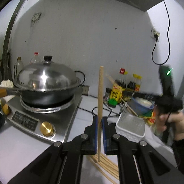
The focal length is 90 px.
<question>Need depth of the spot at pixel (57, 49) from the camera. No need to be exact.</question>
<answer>Approx. 55cm.</answer>
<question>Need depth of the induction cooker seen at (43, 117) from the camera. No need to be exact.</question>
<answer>Approx. 26cm.</answer>
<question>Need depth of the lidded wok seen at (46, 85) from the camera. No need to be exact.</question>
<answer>Approx. 26cm.</answer>
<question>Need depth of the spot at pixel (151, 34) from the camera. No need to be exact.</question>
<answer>Approx. 46cm.</answer>
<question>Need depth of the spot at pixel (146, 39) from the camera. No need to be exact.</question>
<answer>Approx. 49cm.</answer>
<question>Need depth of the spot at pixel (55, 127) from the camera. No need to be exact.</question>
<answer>Approx. 24cm.</answer>
